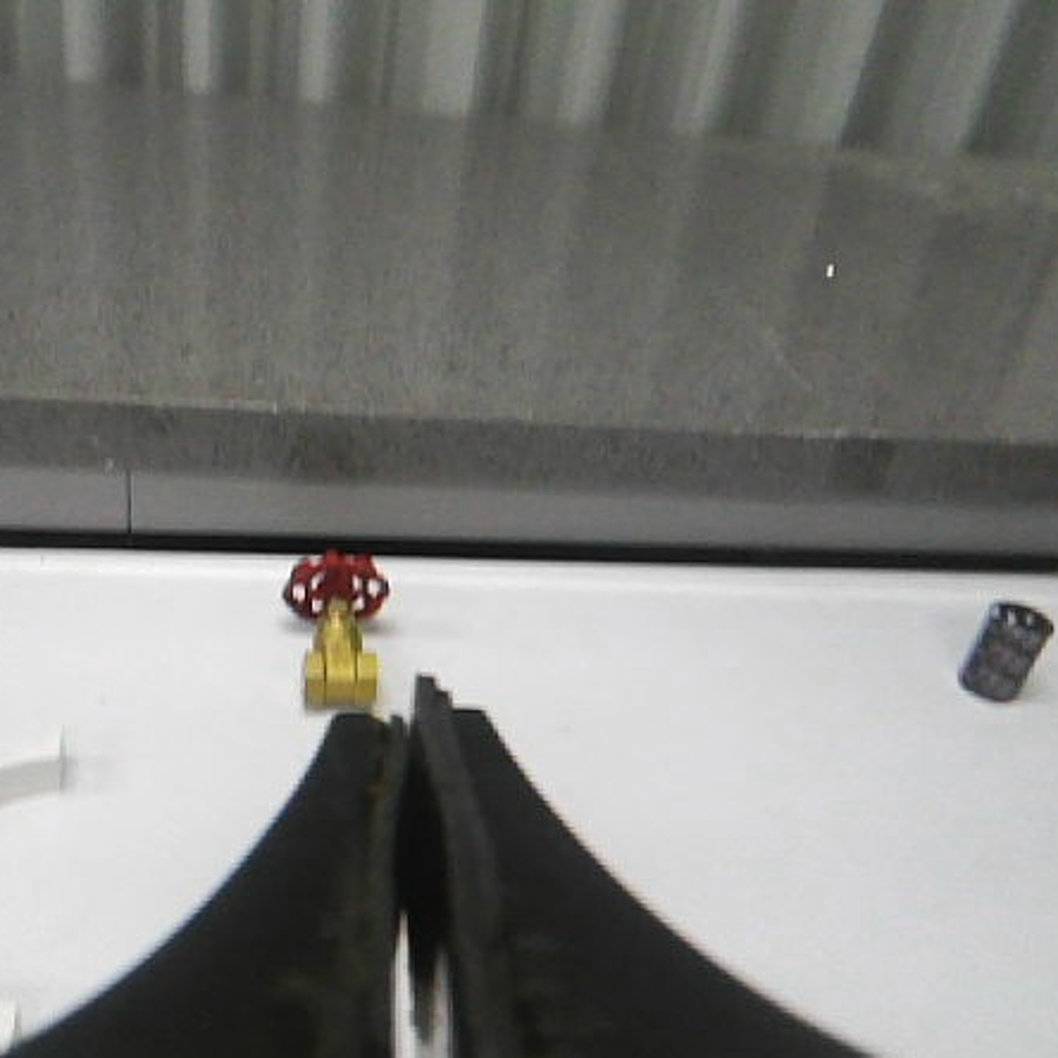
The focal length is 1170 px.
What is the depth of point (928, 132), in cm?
113.0
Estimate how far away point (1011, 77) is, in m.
1.103
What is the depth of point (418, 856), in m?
0.116
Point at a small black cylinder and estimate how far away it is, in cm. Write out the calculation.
Pixel: (1013, 632)
Opposite edges: (982, 697), (1028, 606)
Size in the image = sqrt((1028 - 982)^2 + (697 - 606)^2) = 102 px
Real size ≈ 5.1 cm
Distance = focal length * real size / size in the image = 1170 * 5.1 / 102 = 58.5 cm
